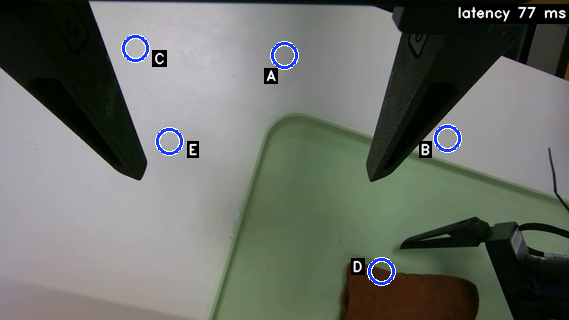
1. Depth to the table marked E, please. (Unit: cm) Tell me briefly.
Approximately 28.7cm.
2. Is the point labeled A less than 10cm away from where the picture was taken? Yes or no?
No
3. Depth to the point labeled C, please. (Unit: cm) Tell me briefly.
Roughly 28.3cm from the viewpoint.
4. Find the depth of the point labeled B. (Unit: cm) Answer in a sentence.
I'd estimate 32.3cm.
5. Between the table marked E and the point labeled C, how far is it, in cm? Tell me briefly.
Somewhere around 9.8cm.
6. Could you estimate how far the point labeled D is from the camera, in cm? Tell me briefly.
Estimated at 29.8cm.
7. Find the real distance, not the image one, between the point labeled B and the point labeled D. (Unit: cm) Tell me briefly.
Just about 16.2cm.
